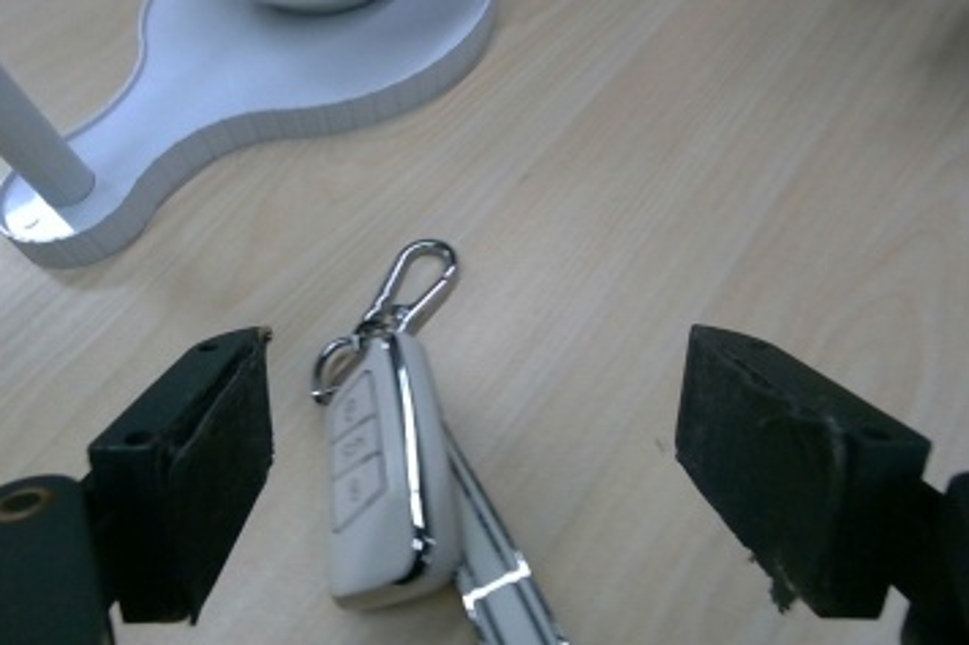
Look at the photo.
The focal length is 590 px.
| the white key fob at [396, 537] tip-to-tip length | 3 inches |
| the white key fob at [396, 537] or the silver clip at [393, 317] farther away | the silver clip |
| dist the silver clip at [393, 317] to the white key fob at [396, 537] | 3 inches |
